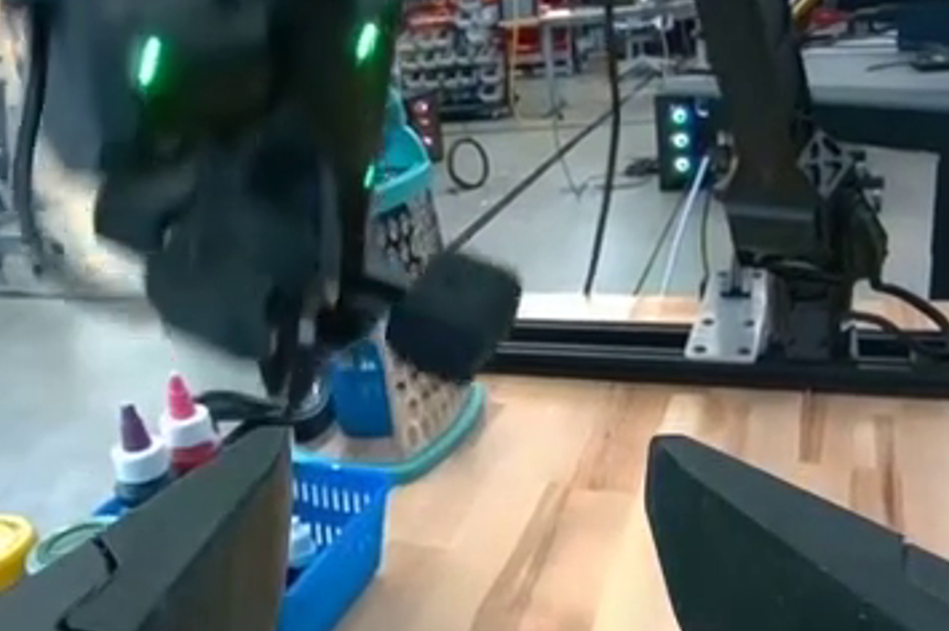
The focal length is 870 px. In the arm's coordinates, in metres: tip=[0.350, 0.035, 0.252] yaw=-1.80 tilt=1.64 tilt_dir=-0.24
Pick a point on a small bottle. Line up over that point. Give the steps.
Small bottle: pixel (185, 423)
Spot straight below the gripper: below the picture
Error right in the picture ≈ -0.137 m
Error up in the picture ≈ 0.348 m
Picture right, in the arm's axes = (cos(yaw), sin(yaw)) = (cos(-1.80), sin(-1.80)) = (-0.227, -0.974)
Picture up, in the arm's axes = (-sin(yaw), cos(yaw)) = (0.974, -0.227)
Move = error right × picture right + error up × picture up = -0.137 × (-0.227, -0.974) + 0.348 × (0.974, -0.227) = (0.370, 0.054) m
Target = tip + move = (0.350, 0.035) + (0.370, 0.054) = (0.720, 0.089) m
Distance to move = √(0.370² + 0.054²) = 0.374 m
Lined up before moving (within 0.02 m)? 0.374 ≥ 0.02, so no
